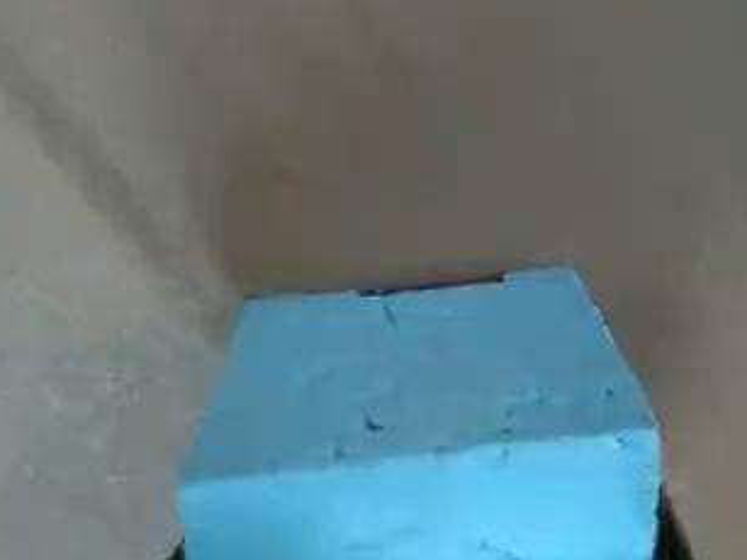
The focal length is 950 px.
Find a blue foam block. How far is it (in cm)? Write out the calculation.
Location: (417, 500)
Opposite edges: (181, 512), (655, 512)
Size in the image = 655 − 181 = 474 px
Actual size ≈ 5.8 cm
Distance from the camera = focal length × actual size ÷ size in the image = 950 × 5.8 ÷ 474 = 11.6 cm
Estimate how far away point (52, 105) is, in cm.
15.5
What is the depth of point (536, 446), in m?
0.115
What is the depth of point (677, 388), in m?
0.182
